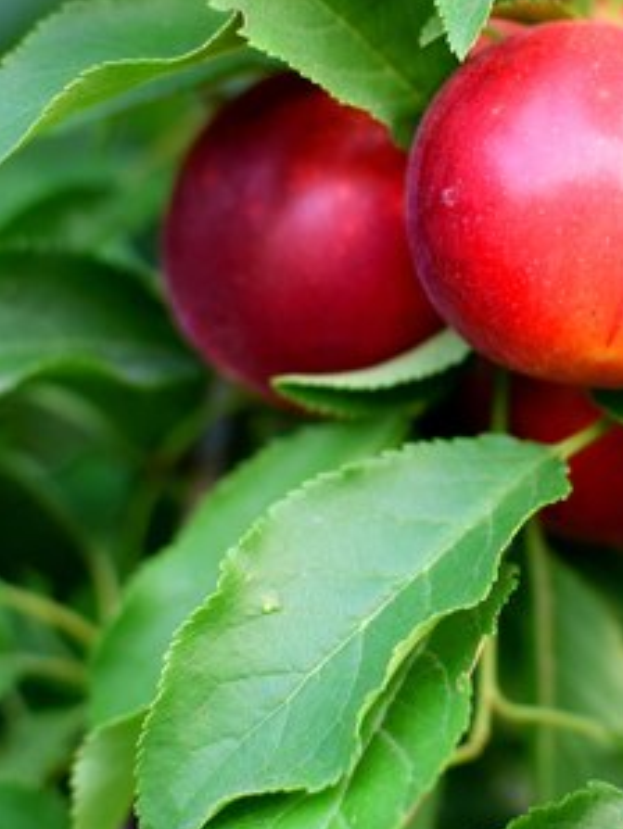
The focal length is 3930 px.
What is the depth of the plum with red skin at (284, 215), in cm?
44.0
